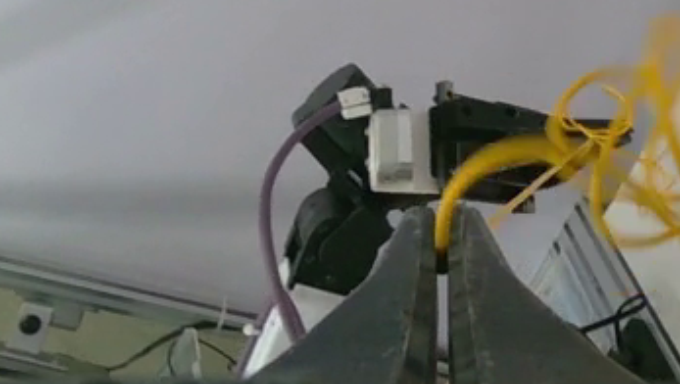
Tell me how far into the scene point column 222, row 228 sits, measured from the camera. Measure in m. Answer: 1.024 m
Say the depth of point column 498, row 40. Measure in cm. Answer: 91.0 cm
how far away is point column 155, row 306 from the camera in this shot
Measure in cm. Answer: 105.8 cm
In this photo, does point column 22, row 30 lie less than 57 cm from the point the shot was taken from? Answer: No
